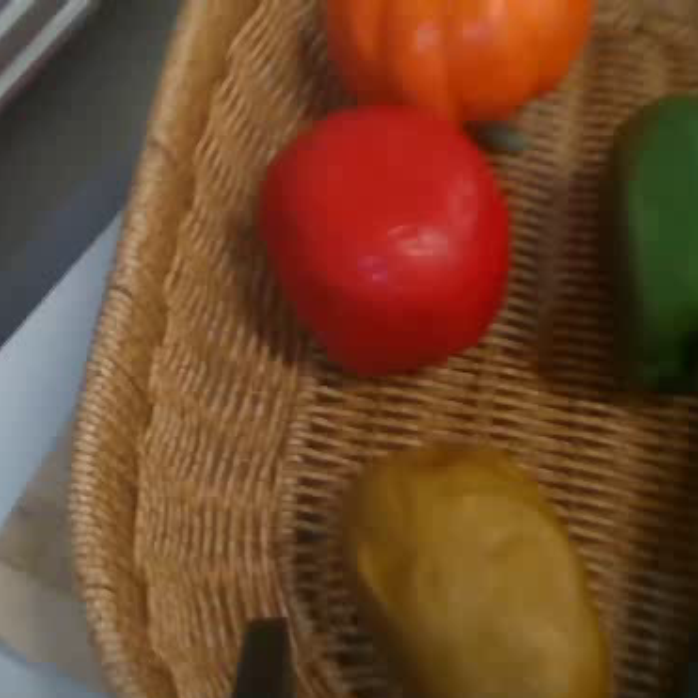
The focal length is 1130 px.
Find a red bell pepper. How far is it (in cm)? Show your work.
Location: (384, 234)
Endpoints: (337, 112), (439, 361)
Size in the image = sqrt((439 - 337)**2 + (361 - 112)**2) = 269 px
Real size ~ 7.8 cm
Distance from the camera = focal length * real size / size in the image = 1130 * 7.8 / 269 = 32.8 cm
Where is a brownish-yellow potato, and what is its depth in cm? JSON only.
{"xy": [478, 610], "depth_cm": 27.9}
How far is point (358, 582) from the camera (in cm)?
29.6
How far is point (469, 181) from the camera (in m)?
0.317
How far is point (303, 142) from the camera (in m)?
0.329
